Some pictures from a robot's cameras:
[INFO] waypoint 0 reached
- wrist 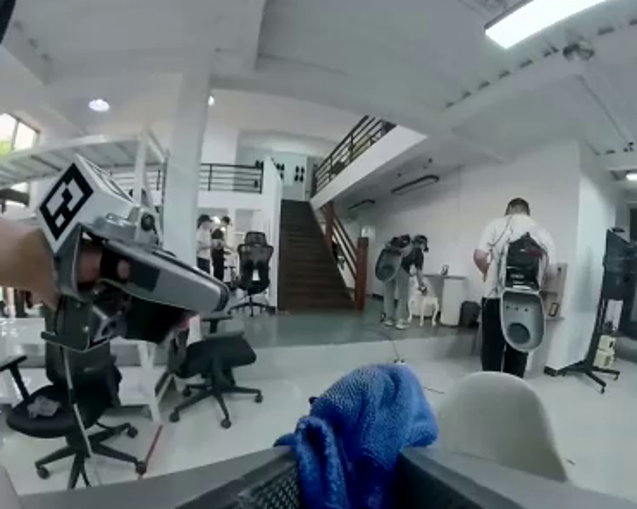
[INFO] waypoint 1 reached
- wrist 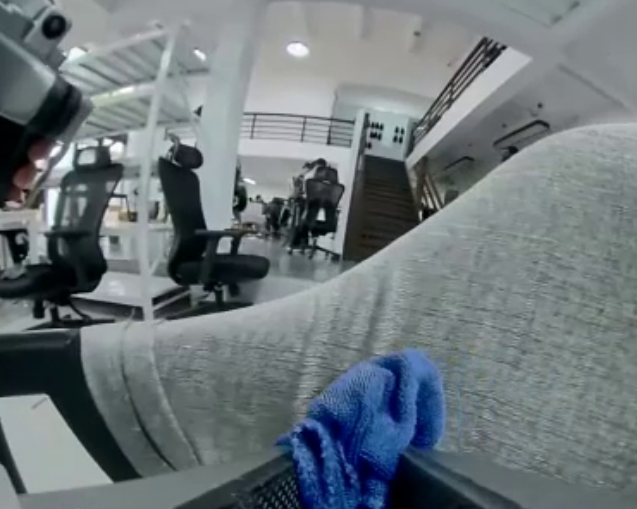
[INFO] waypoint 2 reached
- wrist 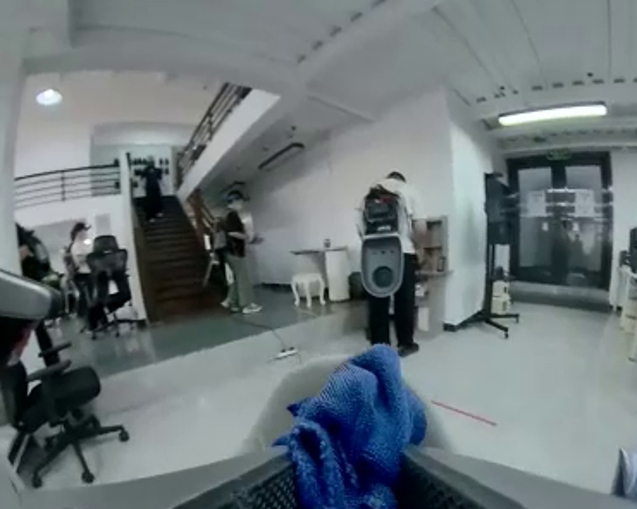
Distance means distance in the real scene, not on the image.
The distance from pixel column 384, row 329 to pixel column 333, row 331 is 0.97 m.
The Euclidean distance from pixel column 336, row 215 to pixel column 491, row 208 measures 2.31 m.
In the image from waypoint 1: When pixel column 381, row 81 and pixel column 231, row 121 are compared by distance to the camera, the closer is pixel column 231, row 121.
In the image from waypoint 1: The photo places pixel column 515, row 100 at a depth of 2.89 m.
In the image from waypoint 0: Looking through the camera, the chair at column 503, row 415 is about 0.54 m away.
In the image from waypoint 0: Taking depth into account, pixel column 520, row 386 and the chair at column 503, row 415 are 0.10 m apart.
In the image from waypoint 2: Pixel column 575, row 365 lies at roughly 1.51 m from the camera.
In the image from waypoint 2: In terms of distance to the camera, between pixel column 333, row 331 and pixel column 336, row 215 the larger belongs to pixel column 336, row 215.
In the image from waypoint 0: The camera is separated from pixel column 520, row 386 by 0.54 m.
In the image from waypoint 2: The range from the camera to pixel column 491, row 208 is 2.62 m.
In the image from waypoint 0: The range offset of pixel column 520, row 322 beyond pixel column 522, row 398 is 0.98 m.
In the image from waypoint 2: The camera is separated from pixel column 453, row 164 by 2.76 m.
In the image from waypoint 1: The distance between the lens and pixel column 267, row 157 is 7.94 m.
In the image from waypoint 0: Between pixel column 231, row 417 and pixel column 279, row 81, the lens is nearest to pixel column 231, row 417.
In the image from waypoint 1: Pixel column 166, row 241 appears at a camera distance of 1.86 m.
